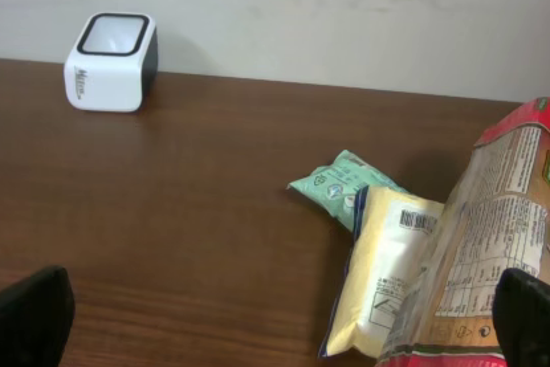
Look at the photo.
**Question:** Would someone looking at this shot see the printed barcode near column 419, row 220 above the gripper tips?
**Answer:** Yes.

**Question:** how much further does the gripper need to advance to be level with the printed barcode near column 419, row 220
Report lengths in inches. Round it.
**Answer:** Around 7 inches forward.

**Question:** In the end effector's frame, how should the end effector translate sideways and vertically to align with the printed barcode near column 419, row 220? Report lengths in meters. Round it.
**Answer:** Shift 0.10 meters to the right and 0.11 meters down.

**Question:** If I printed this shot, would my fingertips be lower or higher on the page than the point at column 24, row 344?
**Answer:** In the shot, the fingertips appear higher than the point at column 24, row 344.

